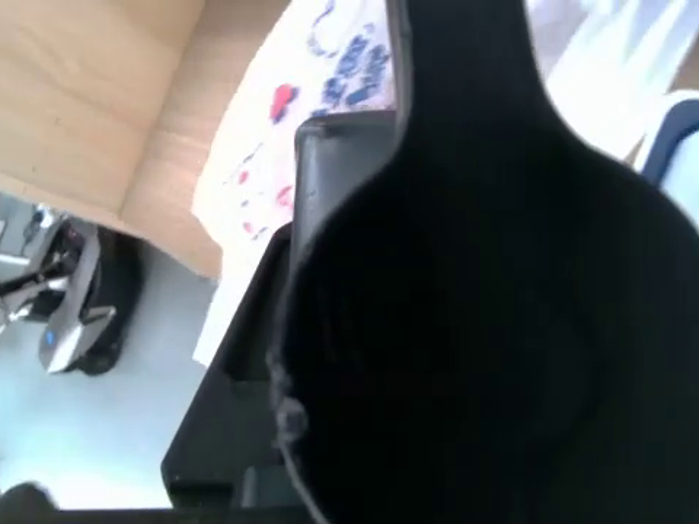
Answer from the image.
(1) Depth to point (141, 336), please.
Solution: 1736 millimetres
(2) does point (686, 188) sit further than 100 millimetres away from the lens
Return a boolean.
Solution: true
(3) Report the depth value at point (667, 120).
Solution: 237 millimetres
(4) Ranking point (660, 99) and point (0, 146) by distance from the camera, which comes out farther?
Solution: point (0, 146)
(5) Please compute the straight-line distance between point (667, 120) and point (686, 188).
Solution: 37 millimetres
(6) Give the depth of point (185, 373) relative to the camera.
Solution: 1572 millimetres
